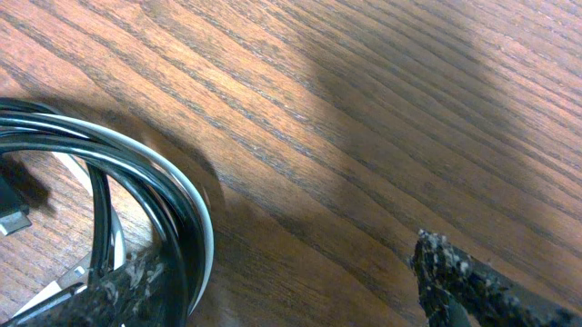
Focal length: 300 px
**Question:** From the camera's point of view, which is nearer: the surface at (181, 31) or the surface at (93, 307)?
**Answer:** The surface at (93, 307) is nearer the lens.

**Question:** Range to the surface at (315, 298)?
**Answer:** The surface at (315, 298) sits about 10.1 centimeters away.

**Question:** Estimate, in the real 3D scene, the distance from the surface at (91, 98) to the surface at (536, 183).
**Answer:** Close to 17.4 centimeters.

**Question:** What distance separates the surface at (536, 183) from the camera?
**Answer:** About 11.6 centimeters.

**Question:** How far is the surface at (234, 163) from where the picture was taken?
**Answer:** Looks like 10.7 centimeters.

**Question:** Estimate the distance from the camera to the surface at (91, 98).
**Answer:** It's about 10.7 centimeters away.

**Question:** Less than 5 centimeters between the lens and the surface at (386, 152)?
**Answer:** no

